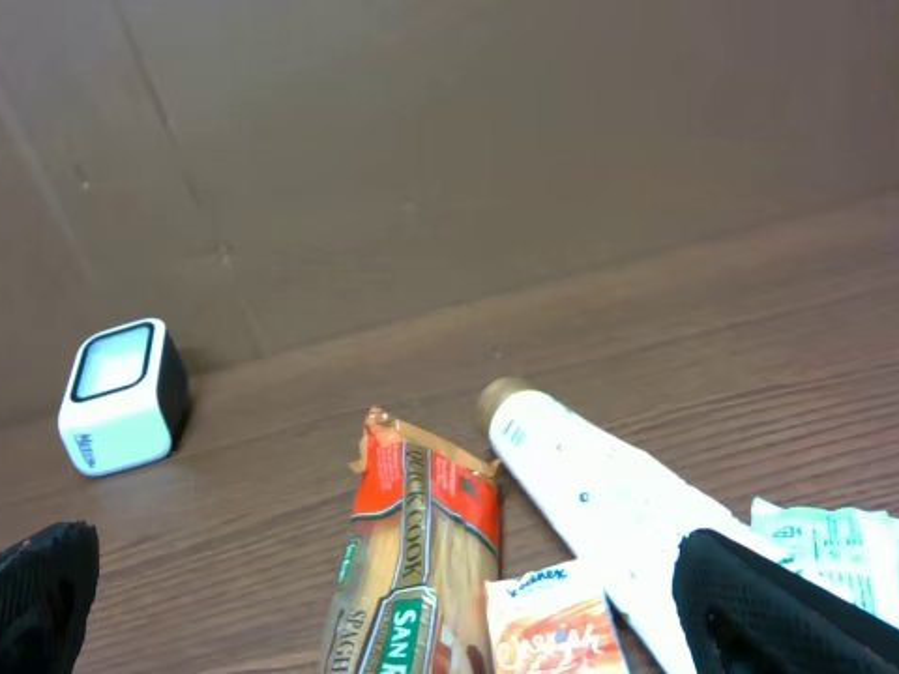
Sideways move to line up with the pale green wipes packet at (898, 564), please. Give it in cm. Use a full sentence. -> For the fingers to line up with the pale green wipes packet at (898, 564), the hand should shift 20.4 cm right.
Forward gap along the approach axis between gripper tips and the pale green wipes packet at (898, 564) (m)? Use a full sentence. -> For the fingertips to be even with the pale green wipes packet at (898, 564), the arm must advance 0.110 m.
